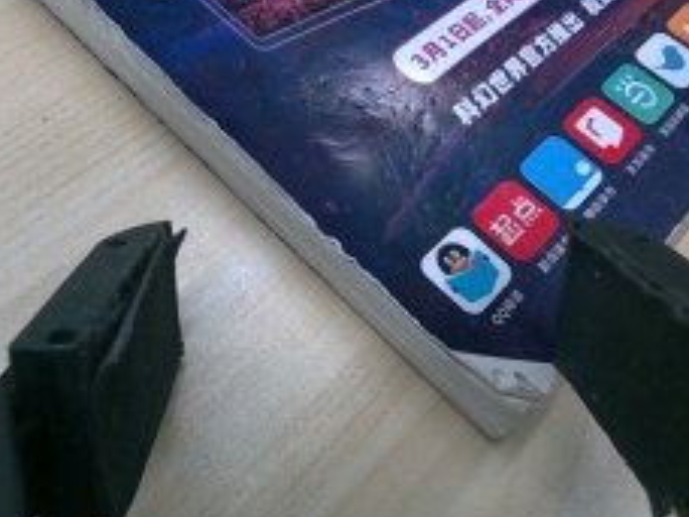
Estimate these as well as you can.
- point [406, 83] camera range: 5 inches
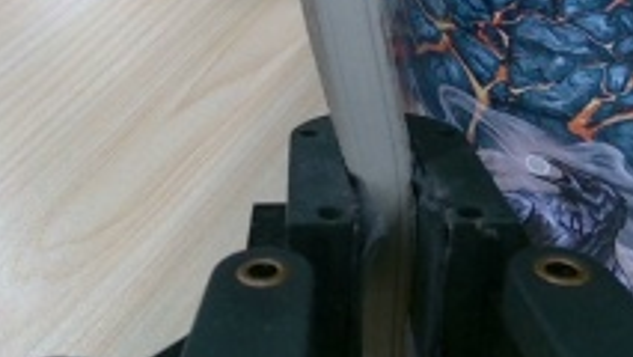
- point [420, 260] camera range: 3 inches
